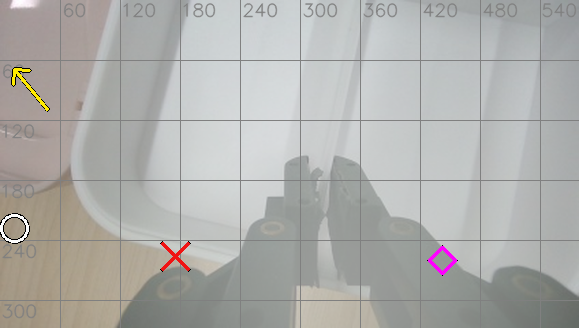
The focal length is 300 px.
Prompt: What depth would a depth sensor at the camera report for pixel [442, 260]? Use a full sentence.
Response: Pixel [442, 260] is at a depth of 6.0 cm.

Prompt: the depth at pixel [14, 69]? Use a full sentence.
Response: The range from the camera to pixel [14, 69] is 14.8 cm.

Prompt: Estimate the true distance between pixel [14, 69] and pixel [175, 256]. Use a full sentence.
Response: The Euclidean distance from pixel [14, 69] to pixel [175, 256] measures 15.0 cm.

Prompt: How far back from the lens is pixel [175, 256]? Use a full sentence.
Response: In camera coordinates, pixel [175, 256] has a depth of 22.6 cm.

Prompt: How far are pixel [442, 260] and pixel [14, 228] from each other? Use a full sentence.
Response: The segment joining pixel [442, 260] and pixel [14, 228] has a length of 30.5 cm.

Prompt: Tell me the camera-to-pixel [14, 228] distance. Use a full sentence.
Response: Pixel [14, 228] has a depth from the camera of 23.3 cm.

